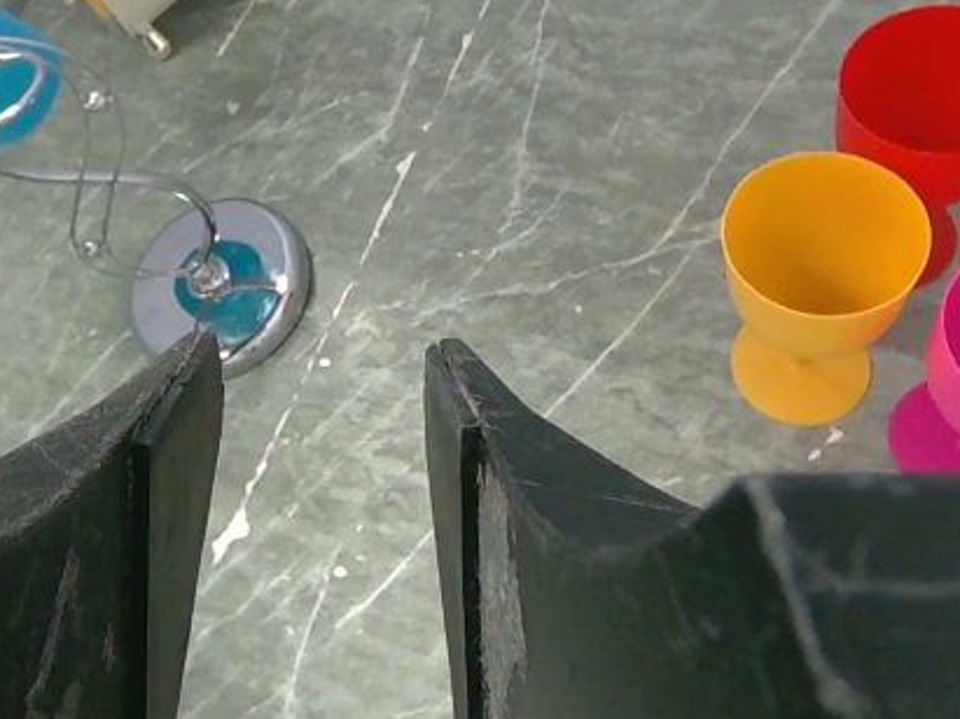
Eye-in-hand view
If the image were displayed upside down on a monitor, which of the orange cup @ (825, 239) or the red cup @ (944, 82) would a viewer see further up the screen?
Answer:
The orange cup.
From the camera's view, is it false that the red cup @ (944, 82) is to the left of the gripper?
Answer:
Yes.
A caption banner slides in from one edge of the photo. From which edge, bottom or top, must it come to cover the orange cup @ (825, 239) before the red cup @ (944, 82)?
Answer:
Bottom.
After mirroring the image left-to-right, is the red cup @ (944, 82) on the left or right side?
Answer:
Left.
